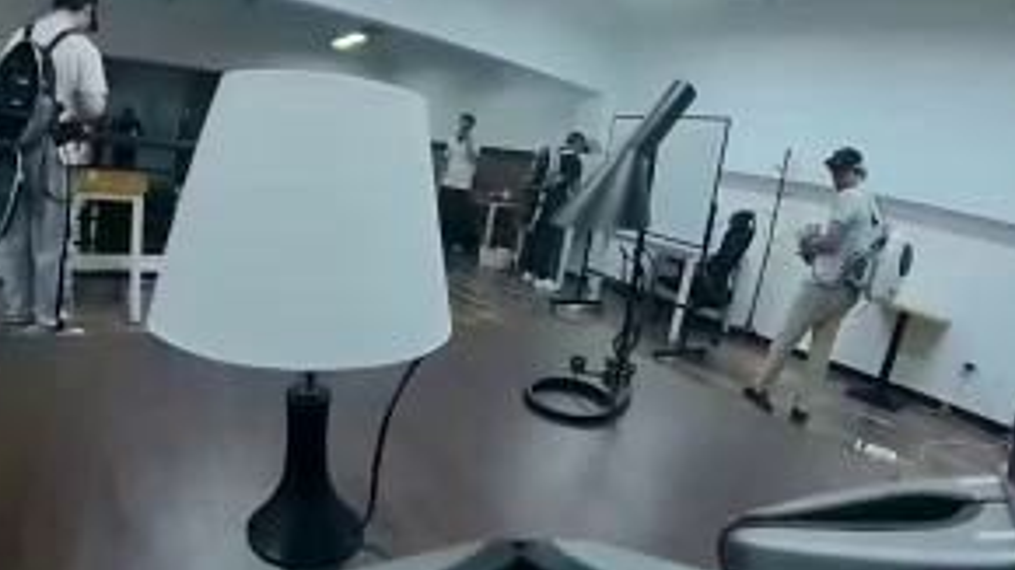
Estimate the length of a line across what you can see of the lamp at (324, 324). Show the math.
True span ≈ 17.5 cm
Opposite edges: (160, 285), (429, 349)
Apparent span = sqrt((429 - 160)^2 + (349 - 285)^2) = 277 px
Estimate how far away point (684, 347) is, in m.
3.549
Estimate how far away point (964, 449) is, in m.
2.546
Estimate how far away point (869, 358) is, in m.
3.423
